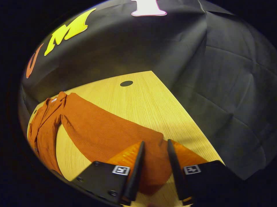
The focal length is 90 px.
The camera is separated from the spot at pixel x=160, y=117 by 7 inches.
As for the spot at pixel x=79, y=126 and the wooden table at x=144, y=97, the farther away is the wooden table at x=144, y=97.
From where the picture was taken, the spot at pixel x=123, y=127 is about 7 inches away.
